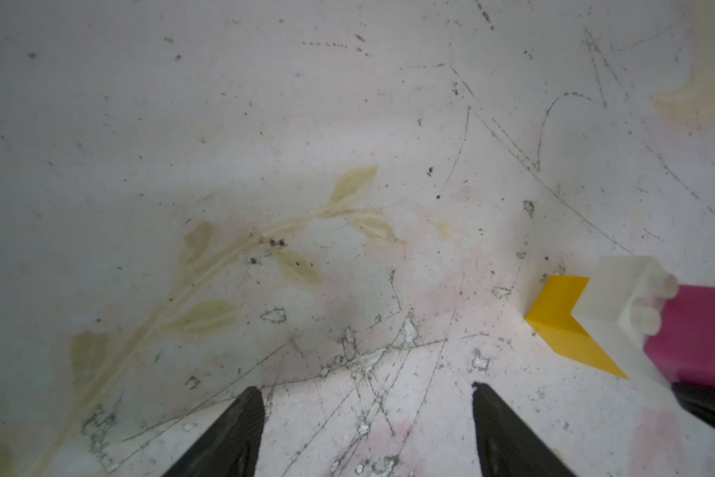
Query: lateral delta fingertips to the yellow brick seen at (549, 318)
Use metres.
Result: 0.097 metres to the right.
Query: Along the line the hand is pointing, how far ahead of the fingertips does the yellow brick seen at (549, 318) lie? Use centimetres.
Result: 5.5 centimetres.
